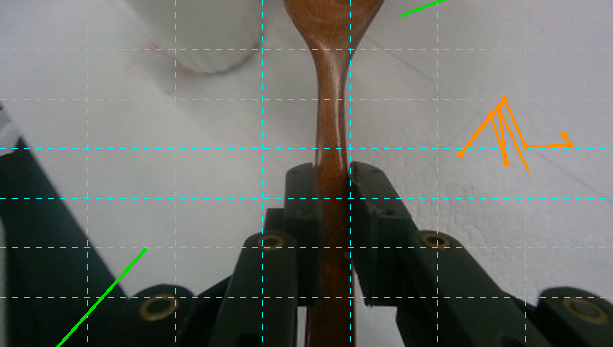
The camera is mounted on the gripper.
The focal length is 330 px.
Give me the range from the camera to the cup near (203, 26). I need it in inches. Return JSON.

{"value_in": 6.5}

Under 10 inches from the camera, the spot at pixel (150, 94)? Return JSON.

{"value": true}

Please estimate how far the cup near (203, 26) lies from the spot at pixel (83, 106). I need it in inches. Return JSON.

{"value_in": 4.6}

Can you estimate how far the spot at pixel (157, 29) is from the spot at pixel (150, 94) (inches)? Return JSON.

{"value_in": 2.2}

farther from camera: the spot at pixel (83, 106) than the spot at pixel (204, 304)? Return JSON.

{"value": true}

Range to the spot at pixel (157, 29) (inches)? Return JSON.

{"value_in": 6.6}

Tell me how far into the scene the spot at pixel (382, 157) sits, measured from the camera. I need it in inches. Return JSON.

{"value_in": 6.9}

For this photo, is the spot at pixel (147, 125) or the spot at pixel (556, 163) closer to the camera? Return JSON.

{"value": "spot at pixel (556, 163)"}

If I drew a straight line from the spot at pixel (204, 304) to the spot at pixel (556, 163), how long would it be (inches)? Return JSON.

{"value_in": 6.8}

